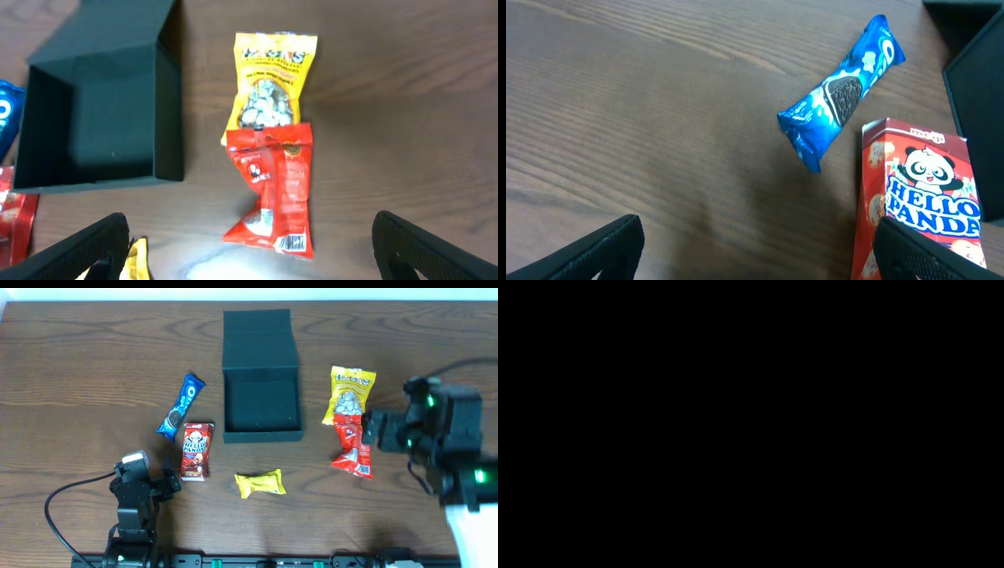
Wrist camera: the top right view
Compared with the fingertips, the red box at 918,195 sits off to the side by 10.1 cm to the right.
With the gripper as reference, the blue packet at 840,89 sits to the right.
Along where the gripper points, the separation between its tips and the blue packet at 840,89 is 12.7 cm.
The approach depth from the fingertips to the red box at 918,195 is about 5.4 cm.
